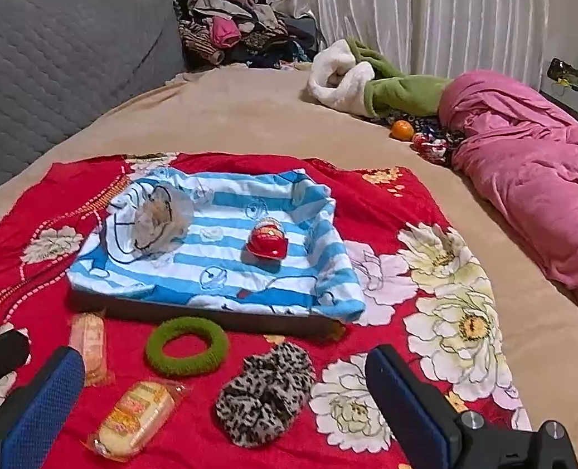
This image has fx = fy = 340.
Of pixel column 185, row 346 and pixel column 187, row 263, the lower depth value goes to pixel column 185, row 346.
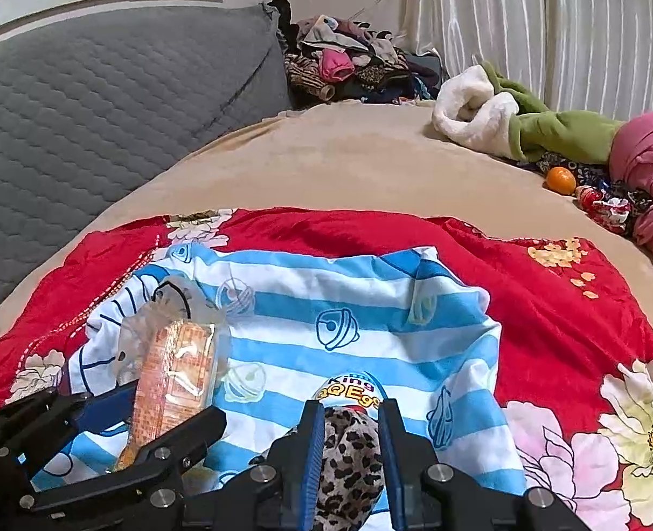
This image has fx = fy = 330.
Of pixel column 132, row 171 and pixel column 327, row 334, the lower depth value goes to pixel column 327, row 334.
